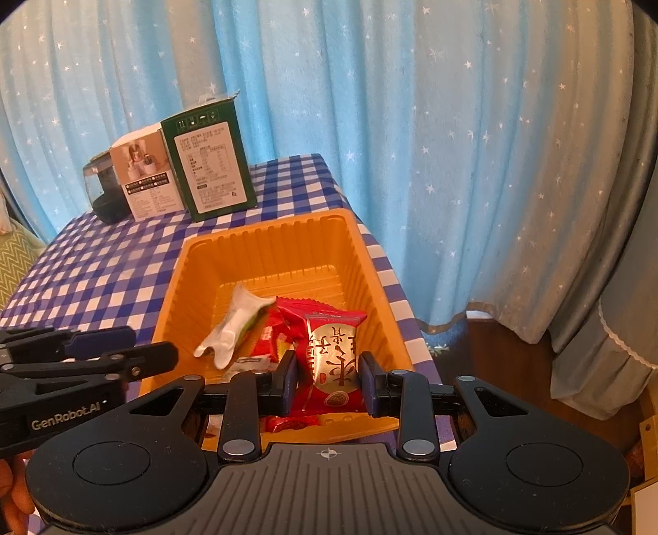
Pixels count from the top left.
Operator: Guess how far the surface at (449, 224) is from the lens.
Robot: Somewhere near 83.0 centimeters.
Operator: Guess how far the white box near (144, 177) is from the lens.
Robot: Somewhere near 52.1 centimeters.
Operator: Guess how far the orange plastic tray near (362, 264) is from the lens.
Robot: Somewhere near 29.4 centimeters.
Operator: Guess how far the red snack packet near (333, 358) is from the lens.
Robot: Somewhere near 12.6 centimeters.
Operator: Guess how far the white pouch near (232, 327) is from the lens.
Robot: Somewhere near 30.4 centimeters.
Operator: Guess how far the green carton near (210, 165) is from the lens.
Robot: Somewhere near 46.2 centimeters.
